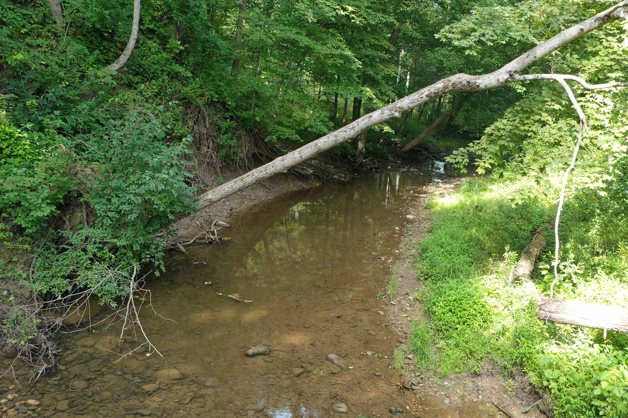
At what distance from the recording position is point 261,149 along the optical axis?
12811 mm

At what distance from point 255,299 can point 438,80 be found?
16.9m

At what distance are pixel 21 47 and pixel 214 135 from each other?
520cm

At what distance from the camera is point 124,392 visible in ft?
13.6

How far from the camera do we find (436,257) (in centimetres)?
703

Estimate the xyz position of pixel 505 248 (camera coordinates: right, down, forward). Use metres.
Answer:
(3.65, 0.75, 6.80)

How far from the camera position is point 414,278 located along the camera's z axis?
6894mm

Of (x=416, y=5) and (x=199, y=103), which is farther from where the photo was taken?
(x=416, y=5)

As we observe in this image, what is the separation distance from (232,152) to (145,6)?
4.29 metres

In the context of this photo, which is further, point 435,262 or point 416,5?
point 416,5

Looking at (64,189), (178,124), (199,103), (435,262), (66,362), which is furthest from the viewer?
(199,103)

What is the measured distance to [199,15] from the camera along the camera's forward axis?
9489 millimetres

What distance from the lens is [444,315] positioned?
524 cm

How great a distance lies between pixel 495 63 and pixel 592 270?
12.0 m

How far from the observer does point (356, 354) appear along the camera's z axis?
4.96 meters

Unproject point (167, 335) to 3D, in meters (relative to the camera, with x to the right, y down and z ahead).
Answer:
(-2.14, 1.86, 5.21)

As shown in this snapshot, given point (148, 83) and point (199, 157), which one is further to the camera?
point (199, 157)

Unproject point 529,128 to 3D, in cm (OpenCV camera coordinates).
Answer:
(347, -130, 578)

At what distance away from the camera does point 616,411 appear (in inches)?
133

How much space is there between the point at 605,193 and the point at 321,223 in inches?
270

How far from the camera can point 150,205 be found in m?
5.93

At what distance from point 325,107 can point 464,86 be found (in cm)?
1365

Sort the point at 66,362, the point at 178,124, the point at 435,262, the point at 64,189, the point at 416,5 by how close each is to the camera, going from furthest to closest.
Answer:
the point at 416,5, the point at 178,124, the point at 435,262, the point at 64,189, the point at 66,362
